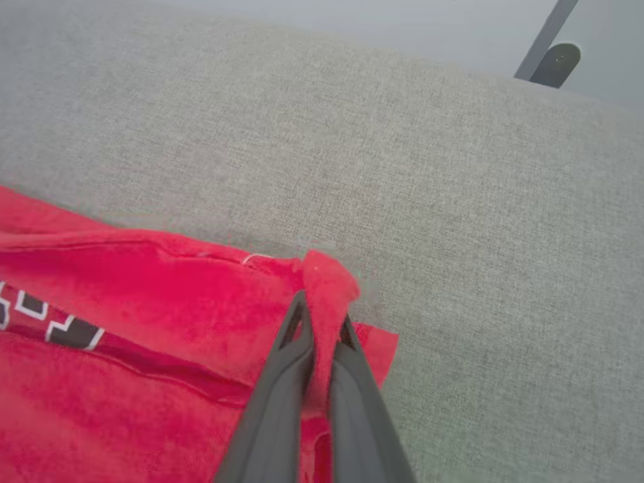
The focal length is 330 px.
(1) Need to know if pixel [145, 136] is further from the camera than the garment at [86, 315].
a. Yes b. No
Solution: a
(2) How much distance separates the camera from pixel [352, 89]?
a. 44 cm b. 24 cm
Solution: b
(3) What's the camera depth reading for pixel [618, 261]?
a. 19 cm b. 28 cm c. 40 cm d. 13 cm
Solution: a
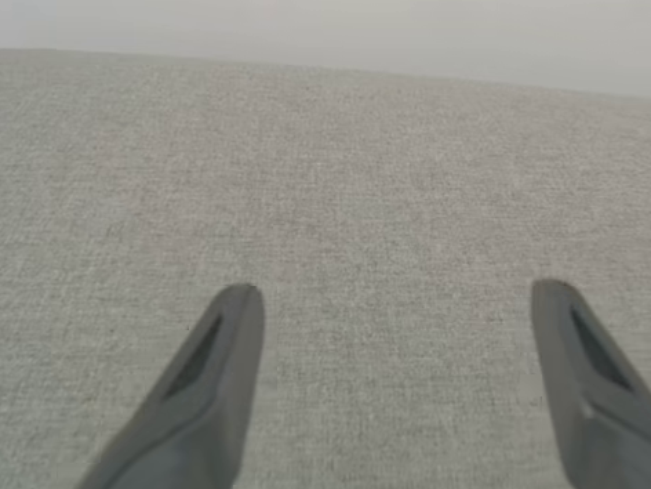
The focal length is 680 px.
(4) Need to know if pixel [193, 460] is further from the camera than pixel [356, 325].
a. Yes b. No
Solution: b
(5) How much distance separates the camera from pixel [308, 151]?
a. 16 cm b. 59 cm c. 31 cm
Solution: c
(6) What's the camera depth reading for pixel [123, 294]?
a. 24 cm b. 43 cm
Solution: a
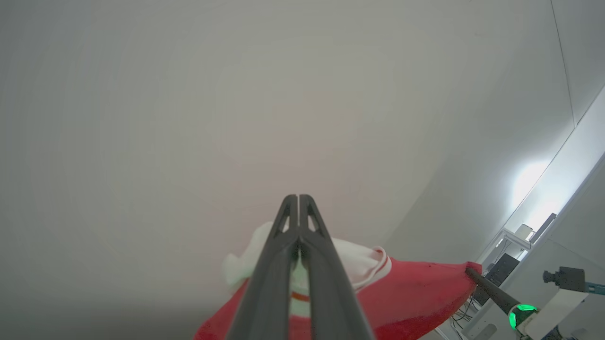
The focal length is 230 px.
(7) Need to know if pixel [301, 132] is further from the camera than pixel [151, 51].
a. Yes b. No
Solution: a
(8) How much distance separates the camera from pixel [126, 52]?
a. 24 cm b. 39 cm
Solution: a
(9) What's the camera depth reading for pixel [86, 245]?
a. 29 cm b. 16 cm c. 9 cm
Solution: a
